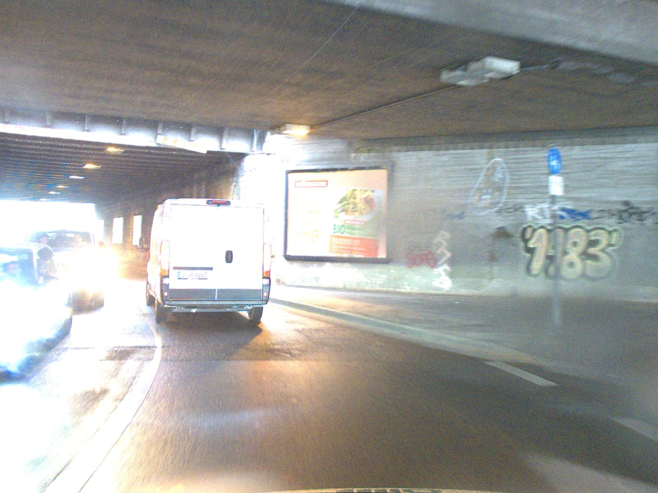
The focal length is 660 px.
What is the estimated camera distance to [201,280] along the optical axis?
11.7 m

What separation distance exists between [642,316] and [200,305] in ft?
28.3

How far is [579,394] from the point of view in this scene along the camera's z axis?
23.0 ft

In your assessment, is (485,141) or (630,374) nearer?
(630,374)

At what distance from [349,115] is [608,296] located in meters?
7.75

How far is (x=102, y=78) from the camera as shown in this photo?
41.8 feet

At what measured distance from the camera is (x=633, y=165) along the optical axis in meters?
16.1

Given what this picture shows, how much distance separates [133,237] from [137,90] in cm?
3255

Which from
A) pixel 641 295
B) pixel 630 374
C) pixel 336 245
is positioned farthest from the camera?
pixel 336 245

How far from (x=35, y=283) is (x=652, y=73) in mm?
10691

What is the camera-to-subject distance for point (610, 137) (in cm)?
1668

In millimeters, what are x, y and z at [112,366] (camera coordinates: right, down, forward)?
(-2680, 1422, 8360)

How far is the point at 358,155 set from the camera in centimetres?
2038

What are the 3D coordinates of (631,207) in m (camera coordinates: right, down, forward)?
(7.60, -0.94, 16.43)

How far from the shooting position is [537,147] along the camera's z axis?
1765 centimetres

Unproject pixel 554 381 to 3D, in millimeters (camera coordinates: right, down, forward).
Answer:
(2617, 1493, 7633)

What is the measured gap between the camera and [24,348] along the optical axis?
8.05 metres

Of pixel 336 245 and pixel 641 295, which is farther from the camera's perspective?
pixel 336 245

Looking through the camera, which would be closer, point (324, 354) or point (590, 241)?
point (324, 354)

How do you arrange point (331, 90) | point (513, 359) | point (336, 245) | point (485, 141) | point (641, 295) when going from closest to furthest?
point (513, 359) → point (331, 90) → point (641, 295) → point (485, 141) → point (336, 245)

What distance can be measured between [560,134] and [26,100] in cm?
1305

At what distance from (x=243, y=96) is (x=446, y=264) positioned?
7.92 m

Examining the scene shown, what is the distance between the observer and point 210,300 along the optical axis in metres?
11.7
